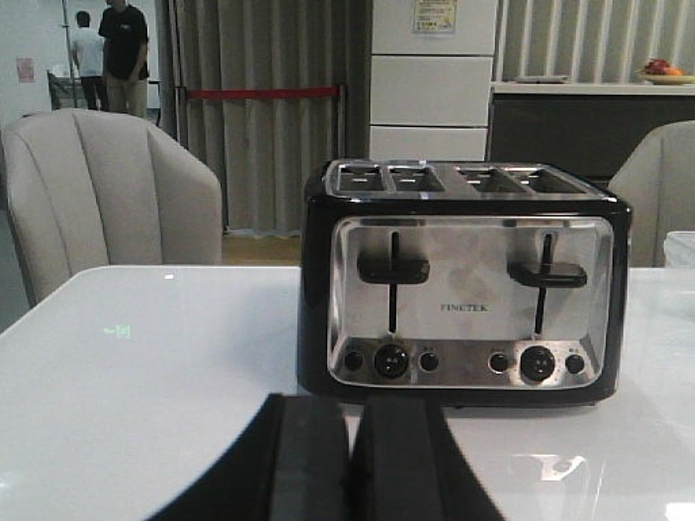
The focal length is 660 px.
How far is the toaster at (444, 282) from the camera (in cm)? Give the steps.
True span ≈ 24.5 cm
Endpoints: (302, 278), (625, 288)
Apparent span = √((625 − 302)² + (288 − 278)²) = 323 px
Depth = focal length × true span ÷ apparent span = 660 × 24.5 ÷ 323 = 50.1 cm
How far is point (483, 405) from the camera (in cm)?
52.4
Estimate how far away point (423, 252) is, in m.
0.495
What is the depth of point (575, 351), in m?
0.518
